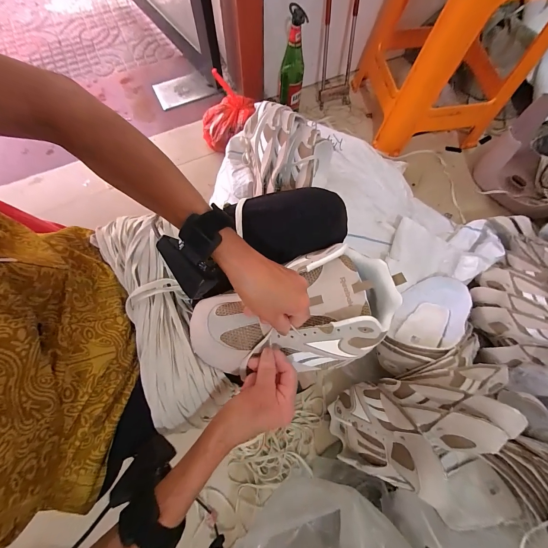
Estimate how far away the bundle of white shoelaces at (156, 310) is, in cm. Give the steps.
Edges: (129, 217), (202, 427)
Real size ≈ 29.4 cm
Size in pixels = √((202 − 129)² + (427 − 217)²) = 222 px
Focal length ≈ 260 px
Distance = focal length × real size / size in pixels = 260 × 29.4 / 222 = 34.4 cm
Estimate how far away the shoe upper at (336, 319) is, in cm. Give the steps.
Edges: (203, 362), (394, 279)
Real size ≈ 26.4 cm
Size in pixels = √((394 − 203)² + (362 − 279)²) = 208 px
Distance = focal length × real size / size in pixels = 260 × 26.4 / 208 = 33.0 cm
